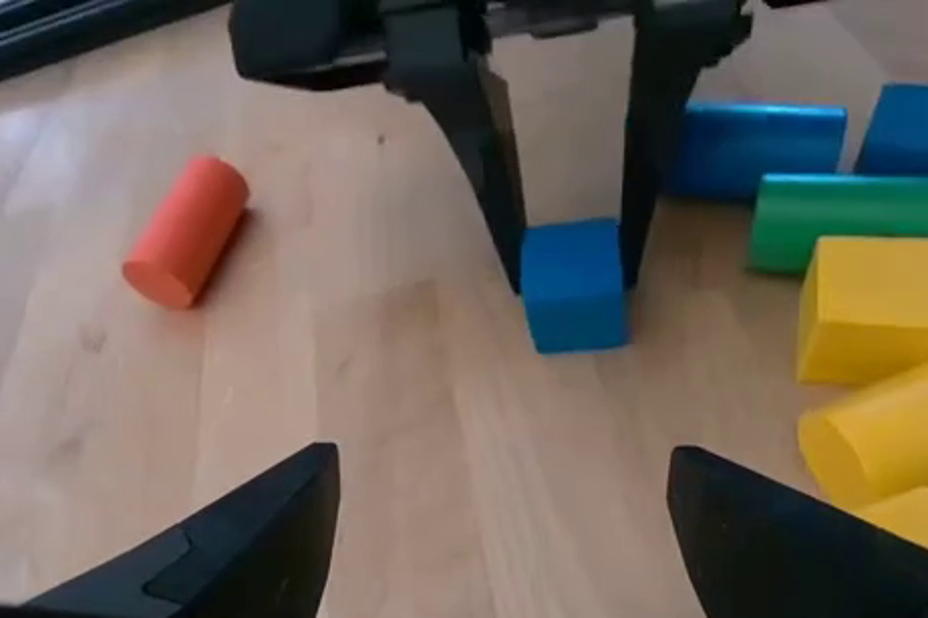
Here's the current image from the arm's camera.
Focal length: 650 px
**Question:** Is it accurate to tell a viewer of this photo that the blue block at pixel <572, 270> sits on the right side of the yellow cube at pixel <876, 313>?
**Answer:** no

**Question:** If a scanner read the photo column by column starting from the left, which would it reach first: the blue block at pixel <572, 270> or the yellow cube at pixel <876, 313>?
**Answer:** the blue block

